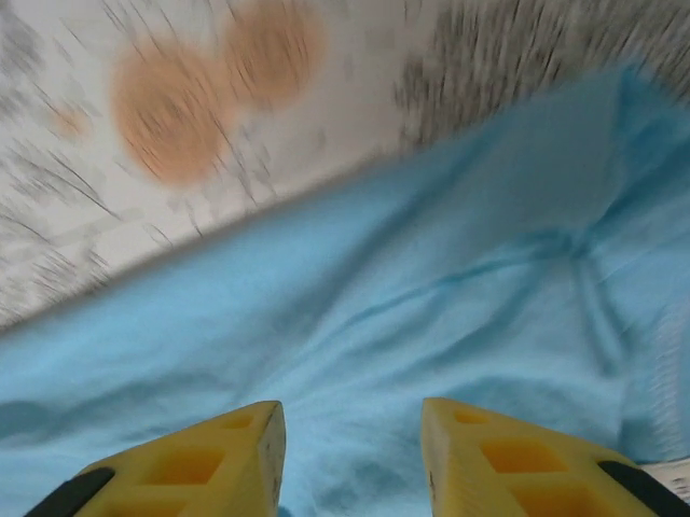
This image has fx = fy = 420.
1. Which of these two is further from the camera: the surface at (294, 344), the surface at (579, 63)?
The surface at (294, 344)
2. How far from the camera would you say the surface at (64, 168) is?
0.159 m
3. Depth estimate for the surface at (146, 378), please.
0.183 m
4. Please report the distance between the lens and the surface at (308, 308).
0.149 m
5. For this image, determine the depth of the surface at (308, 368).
0.157 m
